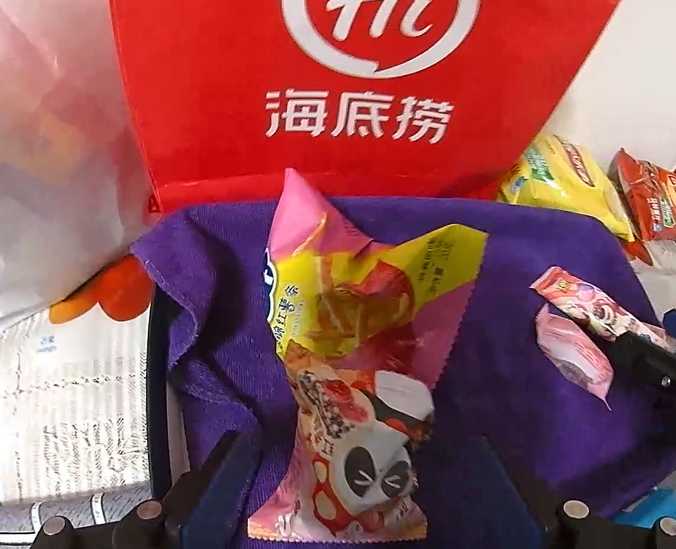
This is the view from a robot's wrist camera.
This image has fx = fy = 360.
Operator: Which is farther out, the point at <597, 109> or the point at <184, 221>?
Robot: The point at <597, 109>.
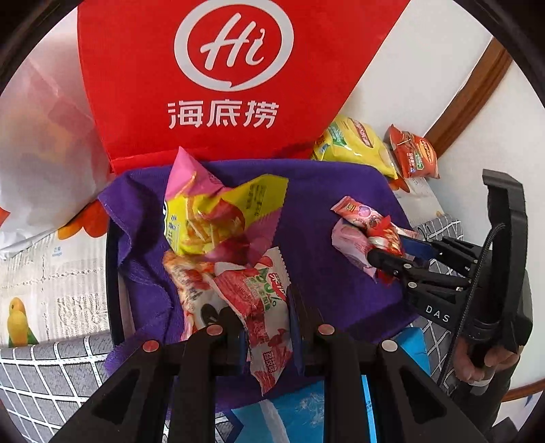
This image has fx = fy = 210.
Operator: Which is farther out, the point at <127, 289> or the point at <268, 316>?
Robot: The point at <127, 289>.
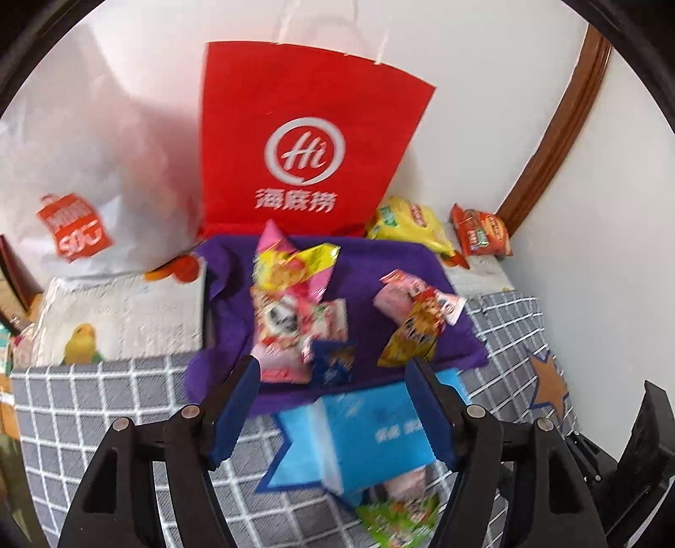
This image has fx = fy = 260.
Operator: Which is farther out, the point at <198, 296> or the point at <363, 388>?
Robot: The point at <198, 296>.
